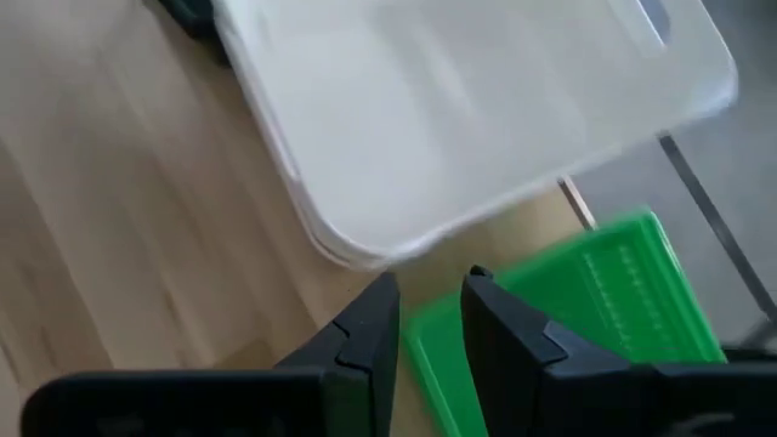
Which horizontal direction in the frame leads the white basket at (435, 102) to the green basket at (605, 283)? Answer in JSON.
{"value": "right"}
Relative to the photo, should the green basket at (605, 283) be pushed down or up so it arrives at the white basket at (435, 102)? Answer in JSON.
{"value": "up"}
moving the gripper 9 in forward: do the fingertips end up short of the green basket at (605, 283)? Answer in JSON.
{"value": false}
